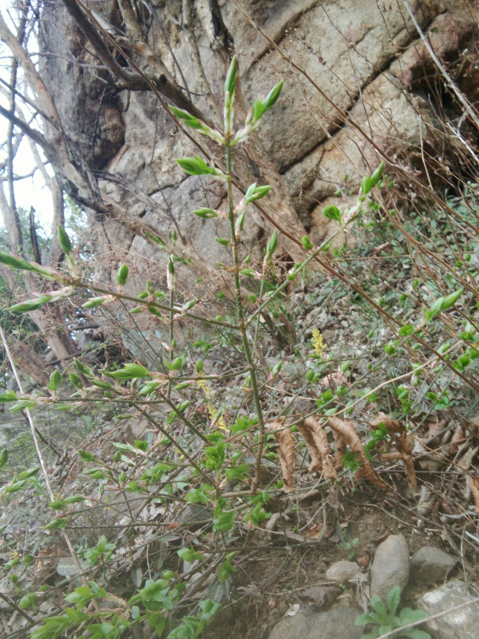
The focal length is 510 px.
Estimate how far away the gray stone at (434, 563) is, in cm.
57.2
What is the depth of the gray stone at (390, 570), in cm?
57.6
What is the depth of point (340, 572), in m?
0.61
